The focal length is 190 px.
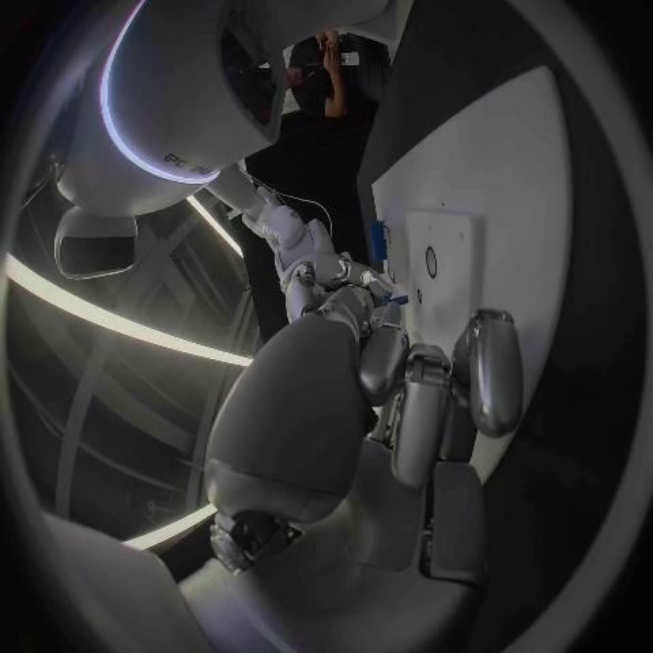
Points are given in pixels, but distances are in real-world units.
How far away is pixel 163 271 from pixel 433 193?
319.8 cm

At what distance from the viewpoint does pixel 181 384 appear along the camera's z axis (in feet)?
6.903

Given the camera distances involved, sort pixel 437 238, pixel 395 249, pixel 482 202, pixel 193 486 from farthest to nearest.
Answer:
pixel 193 486 → pixel 395 249 → pixel 437 238 → pixel 482 202

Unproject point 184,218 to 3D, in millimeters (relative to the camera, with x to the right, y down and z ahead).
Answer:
(-2392, -1463, 2329)

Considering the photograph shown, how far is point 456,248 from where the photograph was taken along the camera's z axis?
0.292ft

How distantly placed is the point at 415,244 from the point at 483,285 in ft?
0.289

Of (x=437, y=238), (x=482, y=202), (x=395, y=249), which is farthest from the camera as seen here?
(x=395, y=249)

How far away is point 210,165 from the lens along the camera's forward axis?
184 millimetres

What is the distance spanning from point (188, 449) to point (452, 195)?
3.092 meters

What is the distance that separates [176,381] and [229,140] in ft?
9.295

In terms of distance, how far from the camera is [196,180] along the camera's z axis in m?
0.195

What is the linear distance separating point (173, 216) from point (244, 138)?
329.2 cm

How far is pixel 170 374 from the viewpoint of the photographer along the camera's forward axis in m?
1.948

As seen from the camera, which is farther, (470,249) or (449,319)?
(449,319)

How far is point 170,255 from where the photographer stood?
2.151 m

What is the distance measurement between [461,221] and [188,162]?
0.277 metres

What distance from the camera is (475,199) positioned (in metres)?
0.070

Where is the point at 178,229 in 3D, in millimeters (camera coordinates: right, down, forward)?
(-2402, -1275, 2250)

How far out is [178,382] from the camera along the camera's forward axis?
2063 mm

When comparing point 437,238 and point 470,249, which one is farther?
point 437,238

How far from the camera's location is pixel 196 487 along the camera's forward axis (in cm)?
178.3

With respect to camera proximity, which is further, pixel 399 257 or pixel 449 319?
pixel 399 257

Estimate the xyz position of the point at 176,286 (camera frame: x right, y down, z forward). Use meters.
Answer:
(-2.345, -0.515, 2.267)
